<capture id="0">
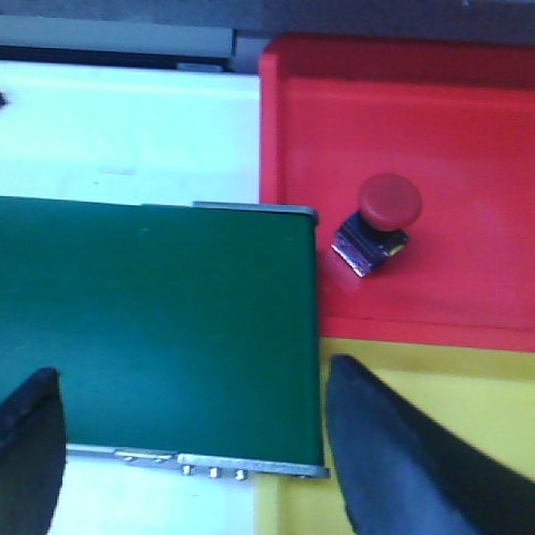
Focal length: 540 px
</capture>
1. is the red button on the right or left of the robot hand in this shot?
right
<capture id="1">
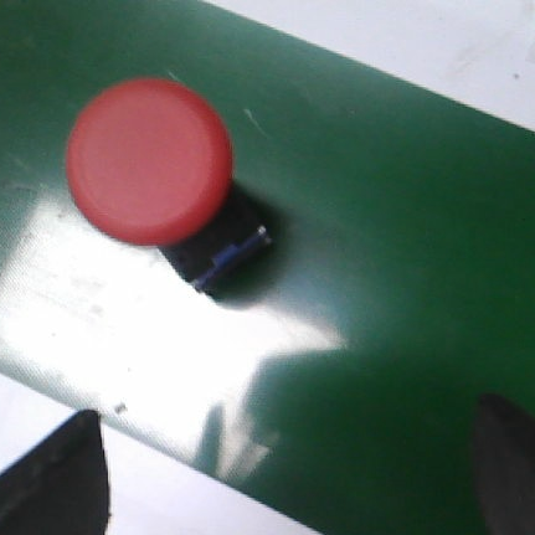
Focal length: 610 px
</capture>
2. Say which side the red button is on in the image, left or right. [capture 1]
left
